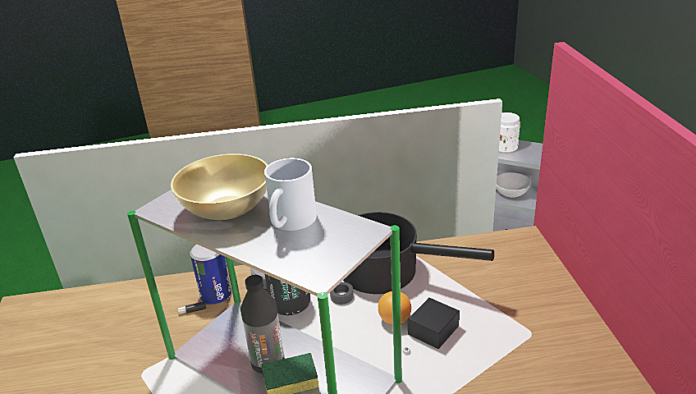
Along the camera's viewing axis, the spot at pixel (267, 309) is 1073 mm out.
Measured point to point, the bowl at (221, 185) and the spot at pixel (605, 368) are 738 mm apart.
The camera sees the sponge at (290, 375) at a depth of 1091 mm.
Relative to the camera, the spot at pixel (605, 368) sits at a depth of 1109 mm.
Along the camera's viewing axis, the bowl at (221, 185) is 1056 mm out.
